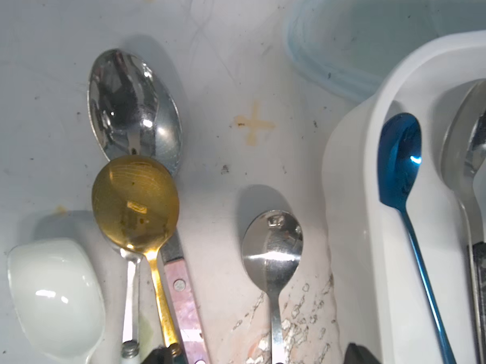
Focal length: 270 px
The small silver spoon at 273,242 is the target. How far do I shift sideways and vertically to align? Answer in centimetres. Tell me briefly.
0.7 cm to the right and 0.1 cm up, roughly.
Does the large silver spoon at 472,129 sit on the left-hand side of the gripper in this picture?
no
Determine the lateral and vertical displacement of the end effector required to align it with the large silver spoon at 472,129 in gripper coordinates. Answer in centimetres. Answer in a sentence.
Move the gripper 12.2 cm to the right and 4.8 cm up.
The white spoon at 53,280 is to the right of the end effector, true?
no
